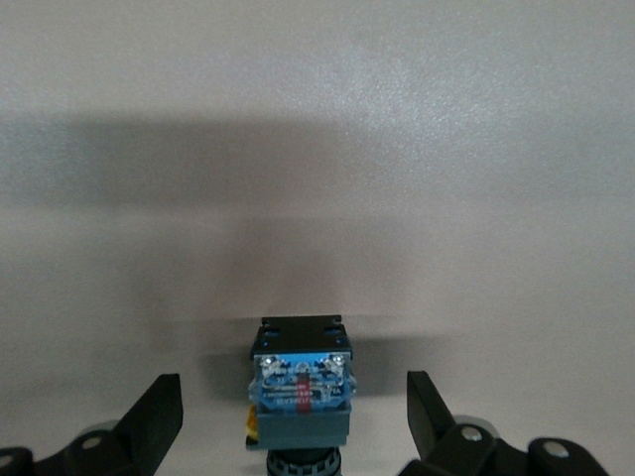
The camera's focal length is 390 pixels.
Estimate the distance between the camera and the spot at pixel 96,335.
A) 3.6 cm B) 31.1 cm C) 7.4 cm D) 15.2 cm
Answer:
D) 15.2 cm
Report the depth value at the button seen at 299,381.
A) 5.6 cm B) 8.5 cm C) 3.7 cm D) 12.9 cm
Answer:
D) 12.9 cm
I'd like the distance from the camera to the spot at pixel 610,214.
A) 7.4 cm B) 14.9 cm
Answer:
B) 14.9 cm
Where along the depth axis is the spot at pixel 576,255, counting from the camera?
A) 15.2 cm B) 23.4 cm C) 9.9 cm D) 6.4 cm
Answer:
A) 15.2 cm
More than 9.8 cm between the camera and the spot at pixel 381,144?
A) Yes B) No
Answer:
A) Yes
quick q: the spot at pixel 479,116 under 20 cm from the cam?
A) Yes B) No
Answer:
A) Yes
